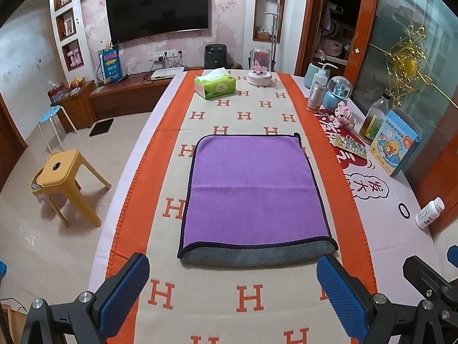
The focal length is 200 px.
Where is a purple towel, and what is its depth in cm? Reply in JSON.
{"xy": [252, 193], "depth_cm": 42.3}
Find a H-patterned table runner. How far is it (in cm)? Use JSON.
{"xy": [242, 303], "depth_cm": 29.6}
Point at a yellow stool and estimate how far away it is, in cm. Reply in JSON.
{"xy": [61, 179], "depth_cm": 82.9}
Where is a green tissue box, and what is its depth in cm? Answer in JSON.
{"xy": [214, 87], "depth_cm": 64.2}
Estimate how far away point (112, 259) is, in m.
0.32
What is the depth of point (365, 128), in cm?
55.1
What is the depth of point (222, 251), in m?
0.33
